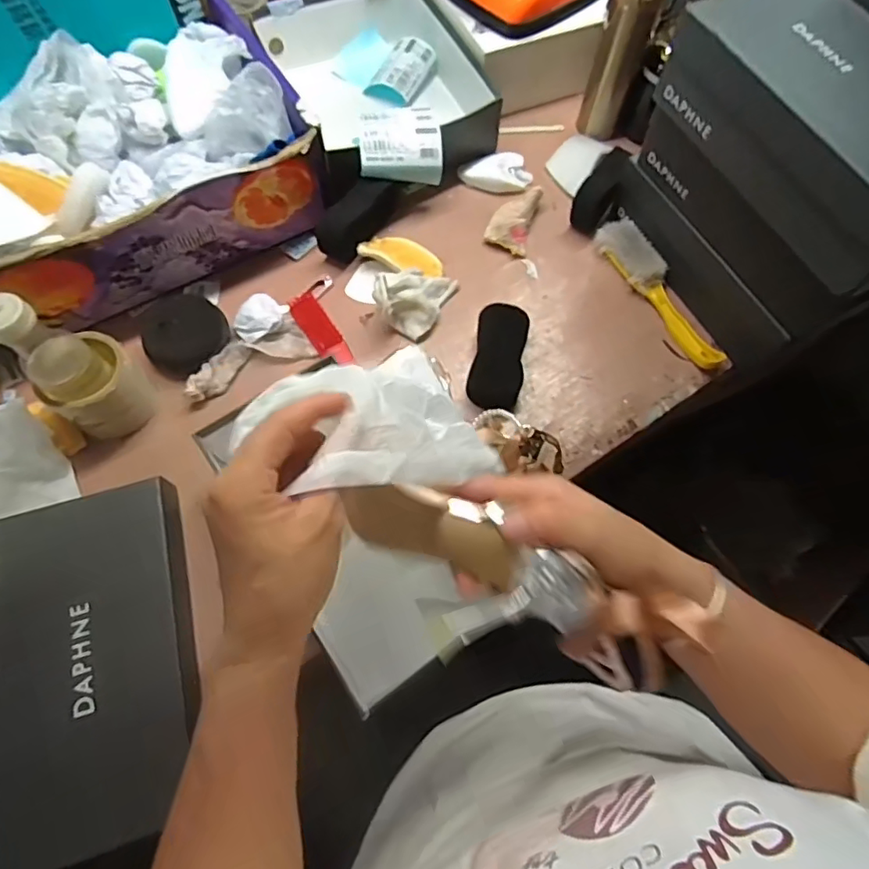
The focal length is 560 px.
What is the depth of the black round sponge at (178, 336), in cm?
65.1
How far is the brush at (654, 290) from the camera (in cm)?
71.4
